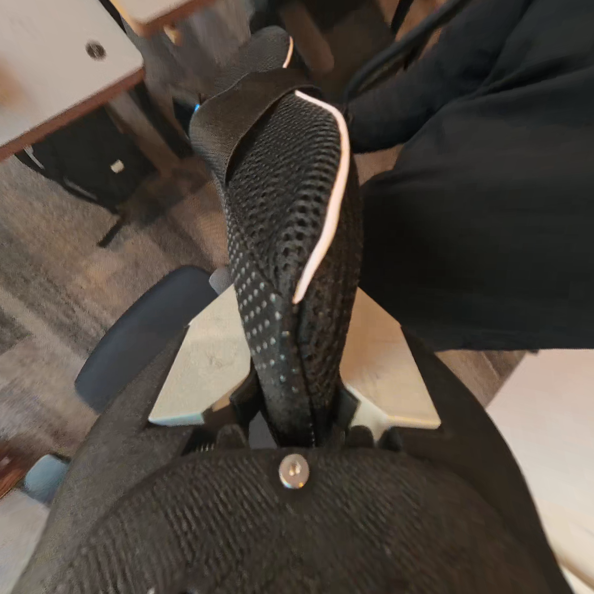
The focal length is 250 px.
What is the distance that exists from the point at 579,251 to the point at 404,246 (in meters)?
0.153

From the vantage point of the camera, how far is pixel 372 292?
391 millimetres

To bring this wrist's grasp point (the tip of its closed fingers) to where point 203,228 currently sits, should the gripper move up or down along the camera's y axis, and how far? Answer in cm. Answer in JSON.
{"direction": "up", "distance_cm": 32.3}

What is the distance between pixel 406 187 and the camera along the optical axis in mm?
300

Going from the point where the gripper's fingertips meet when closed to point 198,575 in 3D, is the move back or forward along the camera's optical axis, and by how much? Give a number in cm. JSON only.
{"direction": "back", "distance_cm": 11.4}

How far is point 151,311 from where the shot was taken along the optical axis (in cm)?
76.2

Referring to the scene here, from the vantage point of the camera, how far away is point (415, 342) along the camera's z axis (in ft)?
0.281

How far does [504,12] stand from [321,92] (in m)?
0.313

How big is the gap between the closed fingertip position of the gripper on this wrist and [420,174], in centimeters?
23.8

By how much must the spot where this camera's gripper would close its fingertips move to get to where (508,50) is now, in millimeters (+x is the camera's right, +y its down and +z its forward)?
(195, -212, 77)

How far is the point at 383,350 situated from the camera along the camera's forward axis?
8.3 cm

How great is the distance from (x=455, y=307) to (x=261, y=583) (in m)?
0.347

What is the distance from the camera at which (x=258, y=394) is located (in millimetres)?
78

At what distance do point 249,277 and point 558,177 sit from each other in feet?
0.935

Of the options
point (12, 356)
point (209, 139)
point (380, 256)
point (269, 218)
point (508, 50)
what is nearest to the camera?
point (269, 218)

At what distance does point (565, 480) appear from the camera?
1.265 meters

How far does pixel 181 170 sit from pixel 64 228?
0.556 meters

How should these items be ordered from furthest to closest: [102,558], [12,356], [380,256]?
1. [12,356]
2. [380,256]
3. [102,558]

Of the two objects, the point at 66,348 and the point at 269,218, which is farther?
the point at 66,348

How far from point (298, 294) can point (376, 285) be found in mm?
341

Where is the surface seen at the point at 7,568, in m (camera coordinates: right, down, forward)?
(-1.170, 1.097, 1.008)

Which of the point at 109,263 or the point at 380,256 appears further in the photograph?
the point at 109,263

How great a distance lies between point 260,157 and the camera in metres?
0.083

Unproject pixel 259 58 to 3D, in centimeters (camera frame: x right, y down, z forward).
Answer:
(-1.8, -11.4, 11.9)

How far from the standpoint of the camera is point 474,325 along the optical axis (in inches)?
12.40

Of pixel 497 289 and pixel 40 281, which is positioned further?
pixel 40 281

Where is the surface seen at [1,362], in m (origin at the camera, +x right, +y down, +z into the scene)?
(-1.192, 0.264, 1.006)
